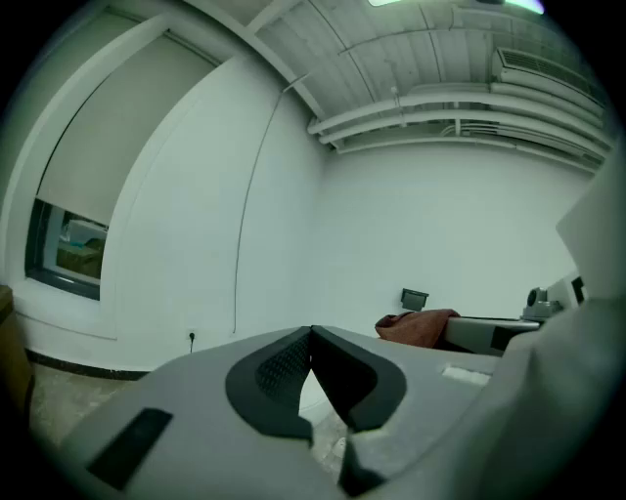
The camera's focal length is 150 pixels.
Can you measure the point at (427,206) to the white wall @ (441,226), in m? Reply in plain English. 0.21 m or so.
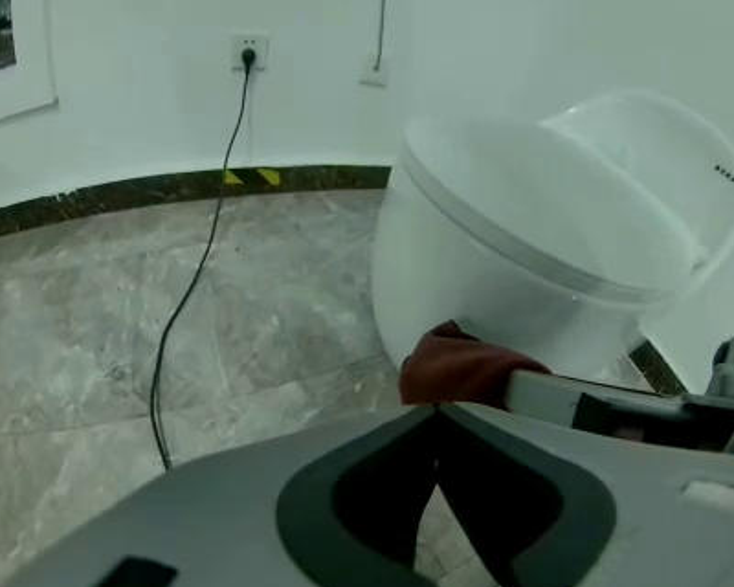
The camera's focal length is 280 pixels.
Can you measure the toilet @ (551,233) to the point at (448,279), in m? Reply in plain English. 0.10 m or so.
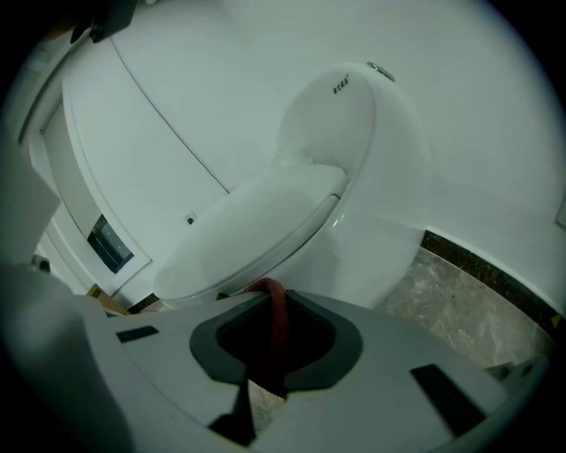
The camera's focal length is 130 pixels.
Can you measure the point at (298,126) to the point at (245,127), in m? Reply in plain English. 0.66 m or so.
